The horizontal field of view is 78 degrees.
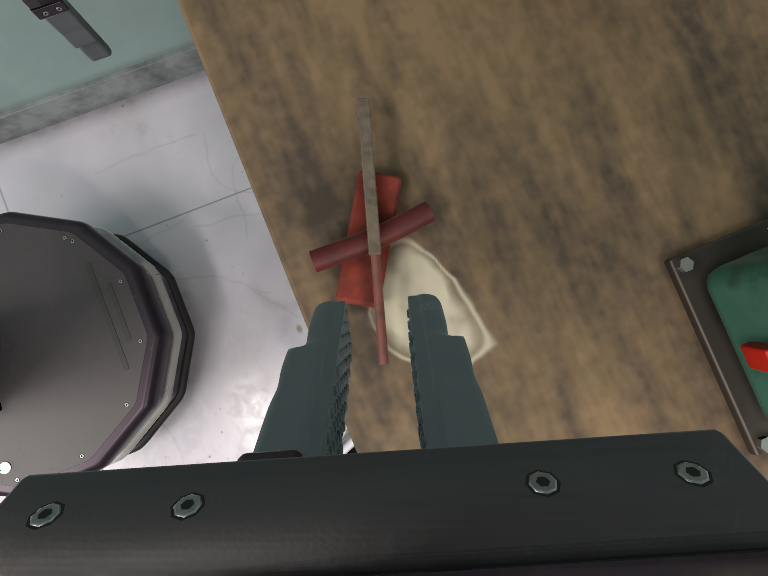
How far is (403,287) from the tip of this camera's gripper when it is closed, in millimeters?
155

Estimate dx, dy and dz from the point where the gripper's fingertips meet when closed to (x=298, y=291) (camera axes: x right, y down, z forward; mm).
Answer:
(-55, -10, 151)

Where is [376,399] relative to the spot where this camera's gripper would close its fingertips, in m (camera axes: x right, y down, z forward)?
(-0.003, 0.061, 0.148)

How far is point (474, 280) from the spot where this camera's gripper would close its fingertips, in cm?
17.0

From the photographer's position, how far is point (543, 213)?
326mm

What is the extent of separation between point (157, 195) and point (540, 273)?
3.541ft

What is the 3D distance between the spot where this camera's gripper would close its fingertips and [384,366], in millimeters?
155

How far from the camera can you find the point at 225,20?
1.073ft

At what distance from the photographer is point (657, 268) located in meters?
0.33

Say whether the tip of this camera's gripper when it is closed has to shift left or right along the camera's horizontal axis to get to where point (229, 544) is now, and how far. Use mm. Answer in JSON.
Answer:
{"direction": "left", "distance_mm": 18}

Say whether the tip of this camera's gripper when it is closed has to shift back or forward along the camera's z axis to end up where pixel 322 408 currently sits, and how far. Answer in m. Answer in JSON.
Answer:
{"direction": "back", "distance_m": 0.056}

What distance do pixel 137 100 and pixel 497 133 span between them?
1139 millimetres

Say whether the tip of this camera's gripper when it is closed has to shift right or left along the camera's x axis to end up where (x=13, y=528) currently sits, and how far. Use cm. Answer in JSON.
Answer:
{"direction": "left", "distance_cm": 5.0}

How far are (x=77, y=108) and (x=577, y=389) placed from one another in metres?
1.28

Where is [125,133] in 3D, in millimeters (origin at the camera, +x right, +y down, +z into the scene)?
(-629, -376, 1163)

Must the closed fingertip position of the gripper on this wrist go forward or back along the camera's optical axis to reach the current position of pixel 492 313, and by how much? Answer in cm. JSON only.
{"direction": "forward", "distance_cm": 15.6}

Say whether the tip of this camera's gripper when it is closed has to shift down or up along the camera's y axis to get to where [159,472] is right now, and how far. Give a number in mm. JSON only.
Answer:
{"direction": "down", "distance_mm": 17}

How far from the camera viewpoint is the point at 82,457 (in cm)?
85.3

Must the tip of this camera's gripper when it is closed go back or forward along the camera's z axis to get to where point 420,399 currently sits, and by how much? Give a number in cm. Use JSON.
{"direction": "back", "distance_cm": 5.5}

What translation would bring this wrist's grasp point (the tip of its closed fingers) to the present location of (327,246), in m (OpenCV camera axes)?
(-0.032, -0.037, 0.123)
